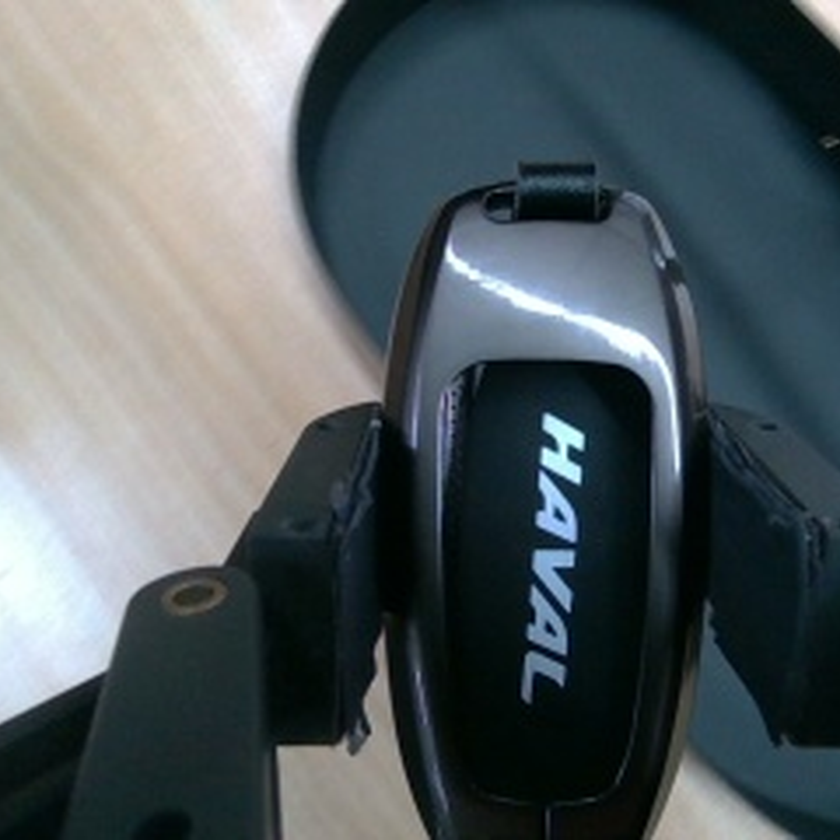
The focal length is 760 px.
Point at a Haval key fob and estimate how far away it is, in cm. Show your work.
Location: (544, 400)
Endpoints: (393, 500), (698, 500)
Span in the image = 698 - 393 = 305 px
Actual span ≈ 3.3 cm
Depth = focal length * actual span / span in the image = 760 * 3.3 / 305 = 8.2 cm
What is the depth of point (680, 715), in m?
0.086
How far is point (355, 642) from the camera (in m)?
0.076
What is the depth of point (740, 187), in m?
0.236
